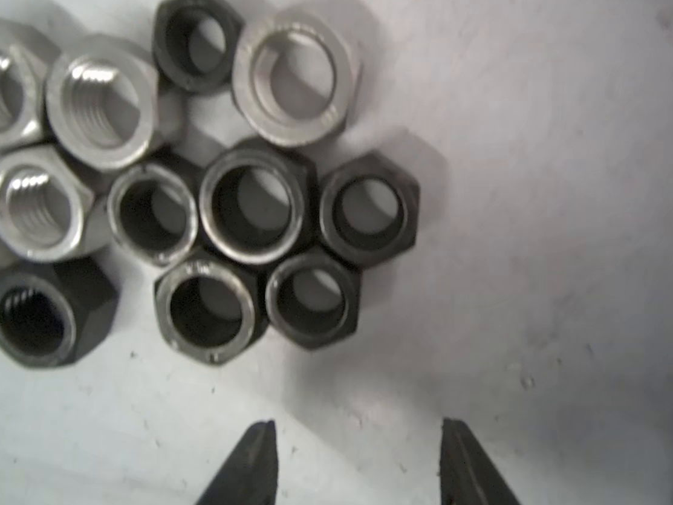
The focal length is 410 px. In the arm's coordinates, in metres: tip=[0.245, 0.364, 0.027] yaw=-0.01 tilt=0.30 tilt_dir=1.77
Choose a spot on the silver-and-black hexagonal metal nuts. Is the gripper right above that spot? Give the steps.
Silver-and-black hexagonal metal nuts: pixel (211, 210)
Going straight down, the gripper lands at: (368, 419)
Offset right in the image: about -0.033 m
Offset up in the image: about 0.052 m
Image right, in the arm's axes = (cos(yaw), sin(yaw)) = (cos(-0.01), sin(-0.01)) = (1.000, -0.010)
Image up, in the arm's axes = (-sin(yaw), cos(yaw)) = (0.010, 1.000)
Move = offset right * image right + offset up * image up = -0.033 * (1.000, -0.010) + 0.052 * (0.010, 1.000) = (-0.032, 0.052) m
Target = tip + move = (0.245, 0.364) + (-0.032, 0.052) = (0.213, 0.416) m
Length of the move = sqrt((-0.032)^2 + 0.052^2) = 0.061 m
Lined up (within 0.02 m)? 0.061 >= 0.02, so no
